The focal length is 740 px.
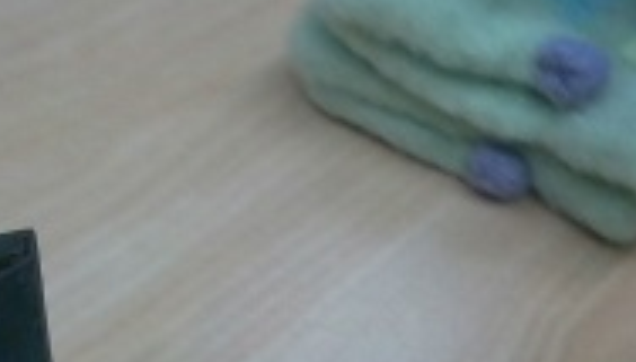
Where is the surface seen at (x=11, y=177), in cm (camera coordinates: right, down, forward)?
(-7.8, -0.1, 18.9)

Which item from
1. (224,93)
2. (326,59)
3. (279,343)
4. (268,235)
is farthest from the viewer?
(224,93)

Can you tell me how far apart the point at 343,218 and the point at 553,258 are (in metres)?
0.049

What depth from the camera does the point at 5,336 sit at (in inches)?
3.05

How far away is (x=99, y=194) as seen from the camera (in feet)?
0.602

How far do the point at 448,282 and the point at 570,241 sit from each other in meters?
0.032

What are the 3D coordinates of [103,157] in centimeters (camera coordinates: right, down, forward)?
(-5.6, -0.6, 19.5)

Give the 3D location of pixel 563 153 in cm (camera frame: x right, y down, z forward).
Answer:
(5.4, -0.6, 16.2)

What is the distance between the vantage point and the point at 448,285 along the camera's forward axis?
158mm

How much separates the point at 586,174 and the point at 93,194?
0.117 metres

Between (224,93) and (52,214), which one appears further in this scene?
(224,93)

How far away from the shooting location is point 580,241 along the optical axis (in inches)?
6.59

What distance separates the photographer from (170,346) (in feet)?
0.484

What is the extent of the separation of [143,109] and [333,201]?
6.6 centimetres

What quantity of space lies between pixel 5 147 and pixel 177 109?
0.153 feet

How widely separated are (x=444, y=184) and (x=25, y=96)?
0.407 ft

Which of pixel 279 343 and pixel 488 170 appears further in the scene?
pixel 488 170

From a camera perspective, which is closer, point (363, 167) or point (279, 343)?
point (279, 343)

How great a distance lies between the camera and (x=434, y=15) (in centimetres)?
16.6

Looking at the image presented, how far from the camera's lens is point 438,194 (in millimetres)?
181

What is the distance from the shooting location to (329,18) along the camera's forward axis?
181mm

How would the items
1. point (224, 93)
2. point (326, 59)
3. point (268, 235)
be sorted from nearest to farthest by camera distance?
point (268, 235), point (326, 59), point (224, 93)

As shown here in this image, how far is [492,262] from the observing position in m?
0.163
